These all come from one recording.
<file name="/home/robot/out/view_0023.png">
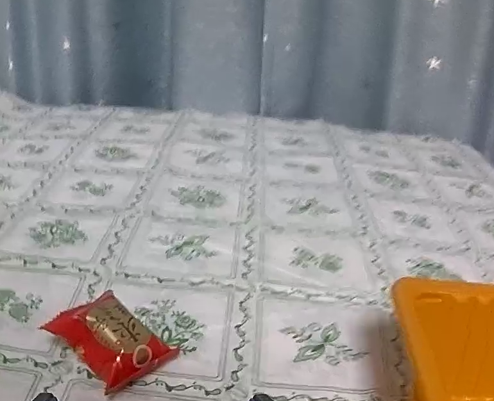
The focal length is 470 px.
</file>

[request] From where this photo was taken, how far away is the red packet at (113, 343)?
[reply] 23.3 cm
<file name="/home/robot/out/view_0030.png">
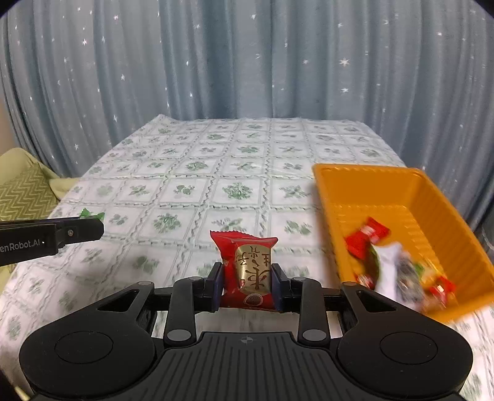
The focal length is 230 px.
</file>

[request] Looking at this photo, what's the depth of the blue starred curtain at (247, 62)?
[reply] 63.5 cm
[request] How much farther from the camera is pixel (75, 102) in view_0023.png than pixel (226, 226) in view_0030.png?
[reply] 39.5 cm
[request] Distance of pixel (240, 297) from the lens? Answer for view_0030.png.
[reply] 12.3 cm
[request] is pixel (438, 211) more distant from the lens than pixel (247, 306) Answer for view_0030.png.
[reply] yes
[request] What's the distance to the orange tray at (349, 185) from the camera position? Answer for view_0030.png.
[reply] 34.2 cm
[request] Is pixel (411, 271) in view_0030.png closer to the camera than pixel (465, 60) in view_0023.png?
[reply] yes
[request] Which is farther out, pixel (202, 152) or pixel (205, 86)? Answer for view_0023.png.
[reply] pixel (205, 86)
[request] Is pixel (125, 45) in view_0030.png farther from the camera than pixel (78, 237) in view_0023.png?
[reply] yes
